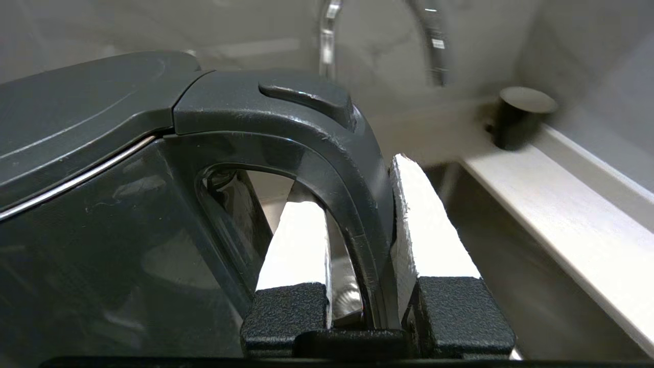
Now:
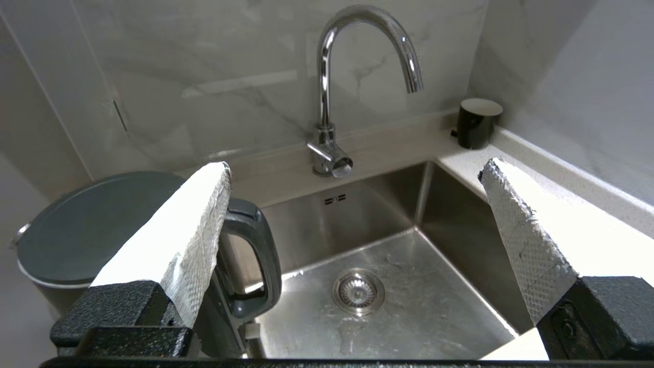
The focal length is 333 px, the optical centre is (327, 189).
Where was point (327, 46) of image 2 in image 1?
[331, 15]
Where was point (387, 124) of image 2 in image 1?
[407, 113]
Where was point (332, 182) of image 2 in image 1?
hidden
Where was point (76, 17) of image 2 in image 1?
out of view
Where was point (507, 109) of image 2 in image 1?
[561, 104]
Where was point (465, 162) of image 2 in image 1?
[496, 167]
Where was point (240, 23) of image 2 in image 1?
out of view
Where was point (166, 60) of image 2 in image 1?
[125, 24]
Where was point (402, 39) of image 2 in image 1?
[431, 10]
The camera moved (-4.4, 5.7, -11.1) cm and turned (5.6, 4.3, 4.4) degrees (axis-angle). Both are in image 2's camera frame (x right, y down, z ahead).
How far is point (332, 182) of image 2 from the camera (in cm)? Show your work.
Match in image 1: hidden, so can't triangulate
Depth by eye ~ 69.9 cm
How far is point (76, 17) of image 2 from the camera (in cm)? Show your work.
Match in image 1: out of view, so can't triangulate
Depth by eye ~ 44.2 cm
